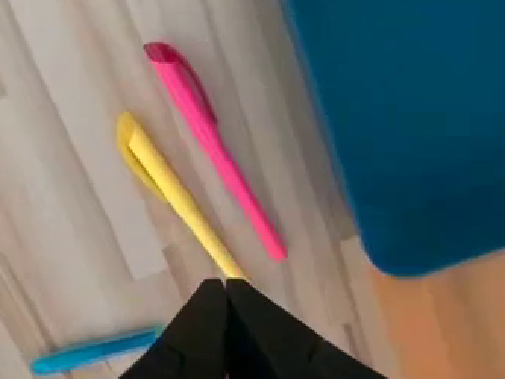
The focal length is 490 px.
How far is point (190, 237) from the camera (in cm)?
28.3
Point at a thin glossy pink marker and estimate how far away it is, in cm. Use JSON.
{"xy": [170, 64], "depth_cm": 25.1}
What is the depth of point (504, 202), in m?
0.238
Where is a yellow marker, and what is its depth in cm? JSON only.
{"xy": [143, 156], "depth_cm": 26.5}
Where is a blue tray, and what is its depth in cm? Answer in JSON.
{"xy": [479, 46], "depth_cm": 24.3}
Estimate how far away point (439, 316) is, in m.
0.287
